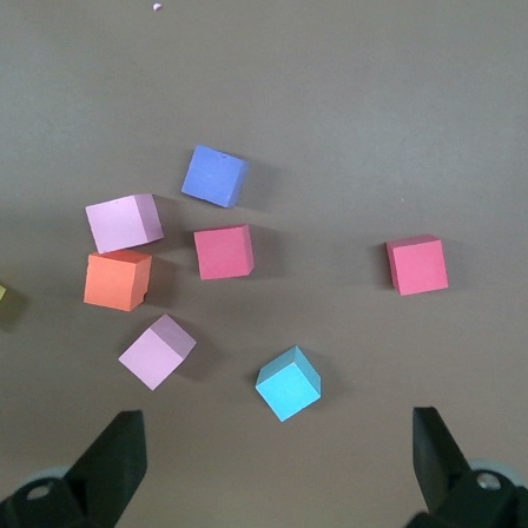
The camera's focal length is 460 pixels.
Query: Trimming the picture strip by strip from its top, does the pink block at (164, 345) survive longer than the pink foam cube at (225, 249)?
Result: yes
Query: After exchanging the two side halves of this picture, would the right half contain the pink block at (164, 345)?
Result: yes
